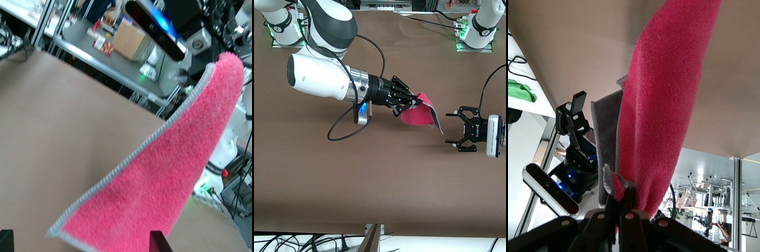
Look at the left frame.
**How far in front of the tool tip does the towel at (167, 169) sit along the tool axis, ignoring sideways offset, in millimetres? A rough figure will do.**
About 12 mm

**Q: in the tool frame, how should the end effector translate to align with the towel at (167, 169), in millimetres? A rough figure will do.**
Right by 63 mm / up by 45 mm

